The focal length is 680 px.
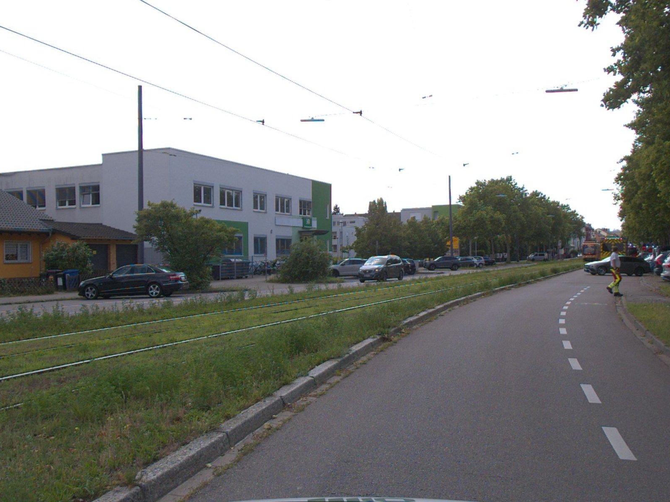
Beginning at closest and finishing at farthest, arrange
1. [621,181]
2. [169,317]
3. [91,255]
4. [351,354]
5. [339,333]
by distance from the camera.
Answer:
1. [351,354]
2. [339,333]
3. [169,317]
4. [91,255]
5. [621,181]

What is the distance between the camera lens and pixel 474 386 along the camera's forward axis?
308 inches

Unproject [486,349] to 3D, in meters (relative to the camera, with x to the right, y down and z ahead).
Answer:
(2.38, 1.49, 10.69)

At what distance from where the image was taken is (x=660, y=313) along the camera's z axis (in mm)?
14699

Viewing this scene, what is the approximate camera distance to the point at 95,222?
5233cm

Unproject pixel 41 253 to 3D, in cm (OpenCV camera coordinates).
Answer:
(-1843, 15, 4214)

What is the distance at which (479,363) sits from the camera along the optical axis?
9.37 meters

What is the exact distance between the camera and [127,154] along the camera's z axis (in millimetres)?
50982

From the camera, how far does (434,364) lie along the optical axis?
363 inches

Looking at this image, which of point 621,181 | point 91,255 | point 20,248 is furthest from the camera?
point 621,181

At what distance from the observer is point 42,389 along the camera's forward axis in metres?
7.97

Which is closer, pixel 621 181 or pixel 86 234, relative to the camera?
pixel 86 234

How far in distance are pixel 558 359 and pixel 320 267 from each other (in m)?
36.6

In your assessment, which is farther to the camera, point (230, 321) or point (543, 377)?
point (230, 321)

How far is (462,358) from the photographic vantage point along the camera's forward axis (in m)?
9.80

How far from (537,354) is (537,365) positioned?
1.09m

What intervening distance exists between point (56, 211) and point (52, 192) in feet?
5.16

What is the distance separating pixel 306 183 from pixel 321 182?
3.60 m

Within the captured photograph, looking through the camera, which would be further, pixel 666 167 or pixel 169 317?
pixel 666 167

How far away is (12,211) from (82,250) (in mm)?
9984

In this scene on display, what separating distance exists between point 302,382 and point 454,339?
5234 mm

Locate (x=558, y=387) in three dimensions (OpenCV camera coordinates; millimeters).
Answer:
(2571, 1490, 7813)

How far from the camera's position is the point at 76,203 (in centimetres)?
5307
